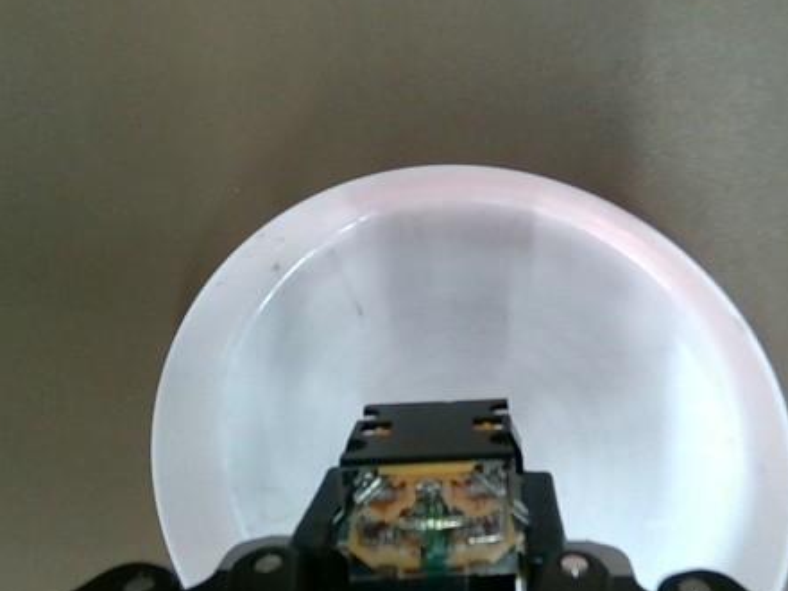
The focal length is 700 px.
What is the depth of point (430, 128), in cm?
20.1
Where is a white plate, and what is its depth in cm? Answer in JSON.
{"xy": [436, 283], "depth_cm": 20.3}
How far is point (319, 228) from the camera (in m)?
0.197
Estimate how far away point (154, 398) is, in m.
0.225
